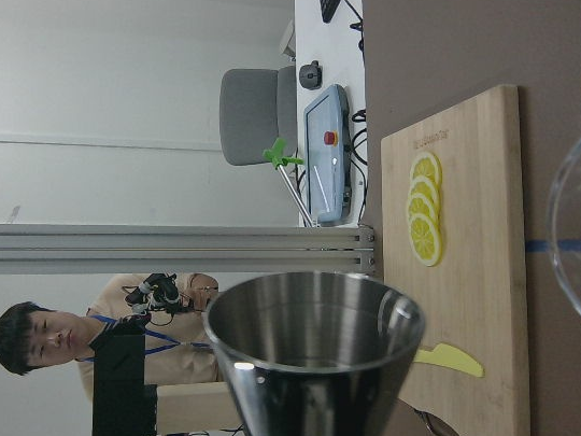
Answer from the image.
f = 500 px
range to the point at <330, 47>: 1199 millimetres
depth reading for the point at <215, 45>: 2709 millimetres
camera-to-point at <146, 159> distance: 2546 millimetres
the point at <345, 15> distance from lens: 1103 millimetres
extra depth of the point at <158, 173> over the point at <544, 50>: 2136 millimetres
range the point at <146, 159> to the point at <498, 132>: 2300 millimetres
the point at <330, 47> distance from the point at <544, 50>: 831 millimetres
